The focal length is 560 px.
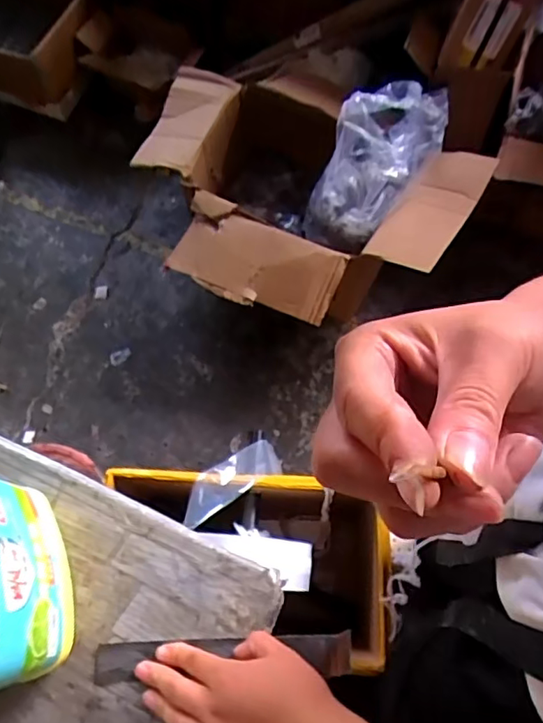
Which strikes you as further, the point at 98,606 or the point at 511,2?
the point at 511,2

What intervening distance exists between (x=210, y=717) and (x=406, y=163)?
3.239 feet

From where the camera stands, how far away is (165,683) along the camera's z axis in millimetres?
432

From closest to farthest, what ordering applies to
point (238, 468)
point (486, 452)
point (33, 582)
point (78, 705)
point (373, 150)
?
point (486, 452) → point (33, 582) → point (78, 705) → point (238, 468) → point (373, 150)

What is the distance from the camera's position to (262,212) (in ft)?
4.76

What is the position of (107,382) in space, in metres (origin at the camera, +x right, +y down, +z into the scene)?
(-0.414, 0.053, 1.404)

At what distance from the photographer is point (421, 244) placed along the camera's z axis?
1.14 metres

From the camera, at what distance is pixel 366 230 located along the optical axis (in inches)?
46.28

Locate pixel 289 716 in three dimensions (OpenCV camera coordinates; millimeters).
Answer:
(12, 237, 371)

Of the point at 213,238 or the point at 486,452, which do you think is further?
the point at 213,238

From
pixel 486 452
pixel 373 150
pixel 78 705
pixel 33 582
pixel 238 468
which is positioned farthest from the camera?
pixel 373 150

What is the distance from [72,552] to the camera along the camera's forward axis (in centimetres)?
49.5

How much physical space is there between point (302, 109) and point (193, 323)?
58.2 cm

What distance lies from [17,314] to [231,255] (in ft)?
2.12

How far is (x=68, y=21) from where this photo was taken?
1427 millimetres

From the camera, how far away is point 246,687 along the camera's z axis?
1.304 feet

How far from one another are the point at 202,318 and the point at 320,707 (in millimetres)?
1118

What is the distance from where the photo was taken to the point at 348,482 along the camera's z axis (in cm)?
17.3

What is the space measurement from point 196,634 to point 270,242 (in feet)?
2.80

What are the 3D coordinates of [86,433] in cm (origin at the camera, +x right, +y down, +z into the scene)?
(-44.3, 17.2, 132.6)

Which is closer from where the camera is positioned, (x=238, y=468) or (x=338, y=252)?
(x=238, y=468)

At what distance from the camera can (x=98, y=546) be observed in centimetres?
49.5

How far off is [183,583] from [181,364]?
0.96 m
